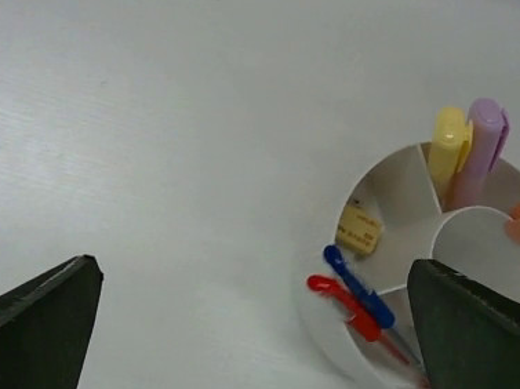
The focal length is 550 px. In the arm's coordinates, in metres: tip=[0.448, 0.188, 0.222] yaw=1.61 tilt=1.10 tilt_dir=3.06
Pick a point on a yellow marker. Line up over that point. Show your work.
Yellow marker: at (453, 133)
Where the gripper would land: (184, 301)
Error right in the image ≈ 0.121 m
Error up in the image ≈ 0.076 m
Image right, in the arm's axes = (cos(yaw), sin(yaw)) = (cos(1.61), sin(1.61)) = (-0.039, 0.999)
Image up, in the arm's axes = (-sin(yaw), cos(yaw)) = (-0.999, -0.039)
Move = error right × image right + error up × image up = 0.121 × (-0.039, 0.999) + 0.076 × (-0.999, -0.039) = (-0.081, 0.118) m
Target = tip + move = (0.448, 0.188) + (-0.081, 0.118) = (0.367, 0.306) m
Length of the move = √((-0.081)² + 0.118²) = 0.143 m
Lined up to begin with (within 0.02 m)? 0.143 ≥ 0.02, so no
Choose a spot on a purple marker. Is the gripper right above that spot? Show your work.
Purple marker: at (490, 119)
Where the gripper would land: (184, 301)
Error right in the image ≈ 0.140 m
Error up in the image ≈ 0.084 m
Image right, in the arm's axes = (cos(yaw), sin(yaw)) = (cos(1.61), sin(1.61)) = (-0.039, 0.999)
Image up, in the arm's axes = (-sin(yaw), cos(yaw)) = (-0.999, -0.039)
Move = error right × image right + error up × image up = 0.140 × (-0.039, 0.999) + 0.084 × (-0.999, -0.039) = (-0.089, 0.137) m
Target = tip + move = (0.448, 0.188) + (-0.089, 0.137) = (0.359, 0.325) m
Length of the move = √((-0.089)² + 0.137²) = 0.163 m
Lined up (within 0.02 m)? 0.163 ≥ 0.02, so no
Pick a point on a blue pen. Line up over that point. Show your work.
Blue pen: at (370, 300)
Where the gripper would land: (184, 301)
Error right in the image ≈ 0.083 m
Error up in the image ≈ -0.004 m
Image right, in the arm's axes = (cos(yaw), sin(yaw)) = (cos(1.61), sin(1.61)) = (-0.039, 0.999)
Image up, in the arm's axes = (-sin(yaw), cos(yaw)) = (-0.999, -0.039)
Move = error right × image right + error up × image up = 0.083 × (-0.039, 0.999) + (-0.004) × (-0.999, -0.039) = (0.001, 0.083) m
Target = tip + move = (0.448, 0.188) + (0.001, 0.083) = (0.449, 0.271) m
Length of the move = √(0.001² + 0.083²) = 0.083 m
Lined up to begin with (within 0.02 m)? 0.083 ≥ 0.02, so no
